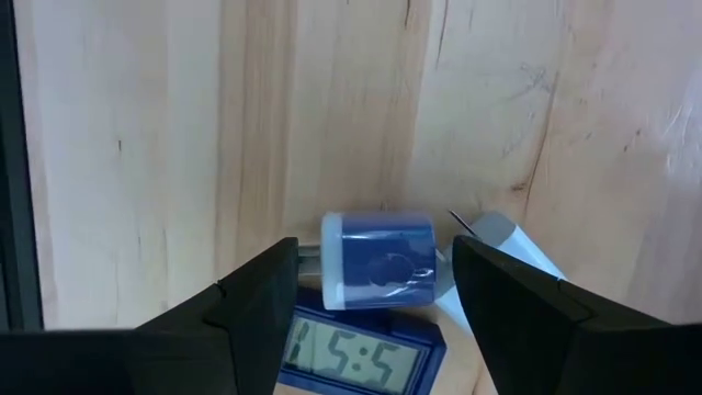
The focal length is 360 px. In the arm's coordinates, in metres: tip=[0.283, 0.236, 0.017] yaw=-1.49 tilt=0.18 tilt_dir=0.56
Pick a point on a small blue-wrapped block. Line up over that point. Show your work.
Small blue-wrapped block: pixel (378, 263)
Where the gripper would land: (383, 254)
Offset right in the picture ≈ -0.001 m
Offset up in the picture ≈ -0.002 m
Picture right, in the arm's axes = (cos(yaw), sin(yaw)) = (cos(-1.49), sin(-1.49)) = (0.081, -0.997)
Picture up, in the arm's axes = (-sin(yaw), cos(yaw)) = (0.997, 0.081)
Move = offset right * picture right + offset up * picture up = -0.001 * (0.081, -0.997) + (-0.002) * (0.997, 0.081) = (-0.002, 0.001) m
Target = tip + move = (0.283, 0.236) + (-0.002, 0.001) = (0.281, 0.237) m
Distance to move = sqrt((-0.002)^2 + 0.001^2) = 0.002 m
Lined up to begin with (within 0.02 m)? 0.002 < 0.02, so yes
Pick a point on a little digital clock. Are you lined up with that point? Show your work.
Little digital clock: pixel (351, 351)
Where the gripper would land: (383, 254)
Offset right in the picture ≈ -0.010 m
Offset up in the picture ≈ -0.041 m
Picture right, in the arm's axes = (cos(yaw), sin(yaw)) = (cos(-1.49), sin(-1.49)) = (0.081, -0.997)
Picture up, in the arm's axes = (-sin(yaw), cos(yaw)) = (0.997, 0.081)
Move = offset right * picture right + offset up * picture up = -0.010 * (0.081, -0.997) + (-0.041) * (0.997, 0.081) = (-0.042, 0.007) m
Target = tip + move = (0.283, 0.236) + (-0.042, 0.007) = (0.241, 0.243) m
Distance to move = sqrt((-0.042)^2 + 0.007^2) = 0.043 m
Lined up (within 0.02 m)? 0.043 >= 0.02, so no
